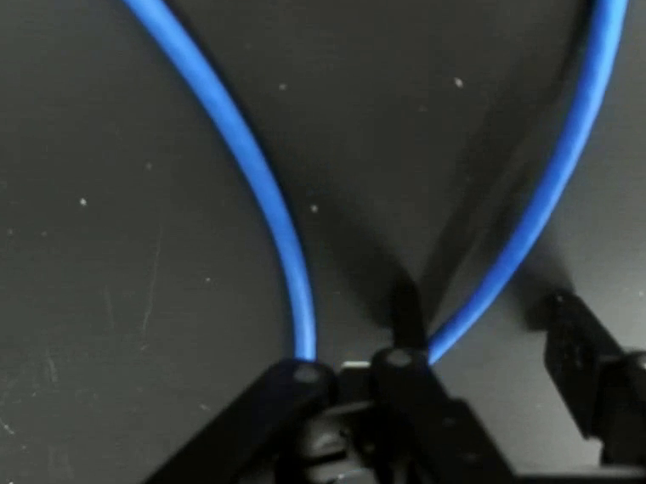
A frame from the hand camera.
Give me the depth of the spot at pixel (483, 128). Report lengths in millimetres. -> 142
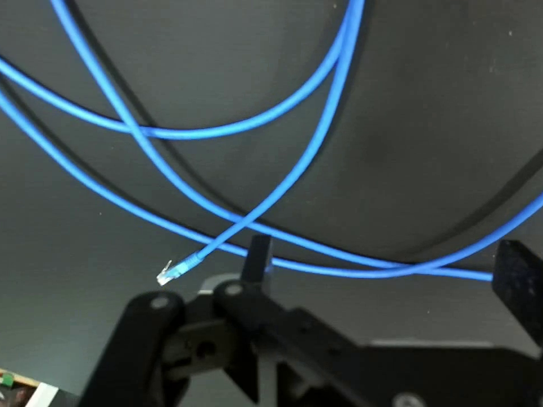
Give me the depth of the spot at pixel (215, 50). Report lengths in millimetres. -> 234
